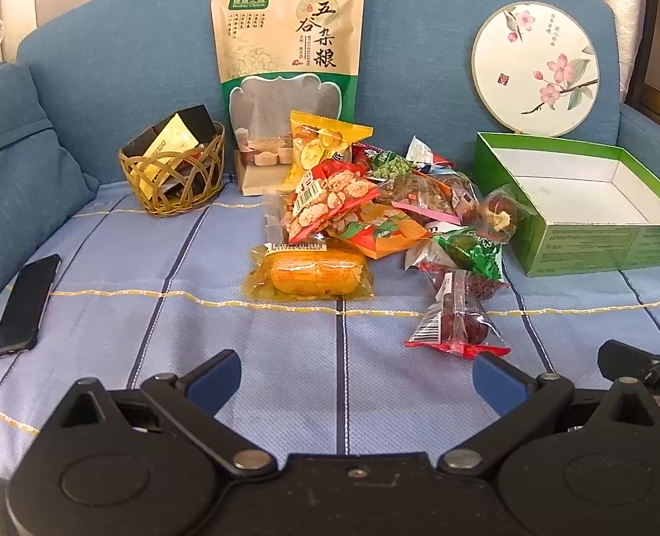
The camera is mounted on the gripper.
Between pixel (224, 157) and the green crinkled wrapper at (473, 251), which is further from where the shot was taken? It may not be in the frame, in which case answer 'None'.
Pixel (224, 157).
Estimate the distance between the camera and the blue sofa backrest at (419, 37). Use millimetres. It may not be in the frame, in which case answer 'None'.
Its depth is about 386 mm.
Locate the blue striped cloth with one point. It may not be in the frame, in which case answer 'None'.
(156, 278)
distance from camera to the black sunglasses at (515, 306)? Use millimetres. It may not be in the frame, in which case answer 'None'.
None
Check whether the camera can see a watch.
no
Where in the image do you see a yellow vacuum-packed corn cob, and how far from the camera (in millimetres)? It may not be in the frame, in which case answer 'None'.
(310, 271), 282 mm
